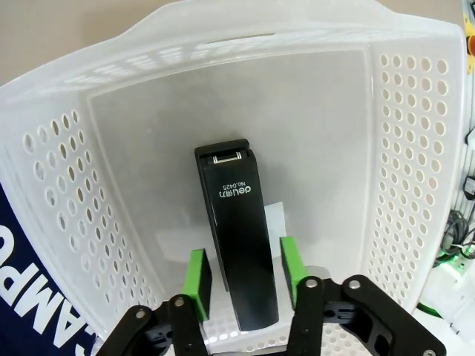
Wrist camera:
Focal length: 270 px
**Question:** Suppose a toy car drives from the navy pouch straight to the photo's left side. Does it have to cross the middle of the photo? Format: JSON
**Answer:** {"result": "no"}

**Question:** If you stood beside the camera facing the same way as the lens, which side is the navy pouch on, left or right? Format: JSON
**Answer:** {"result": "left"}

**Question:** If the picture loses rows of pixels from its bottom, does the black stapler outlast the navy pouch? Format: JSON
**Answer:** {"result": "yes"}

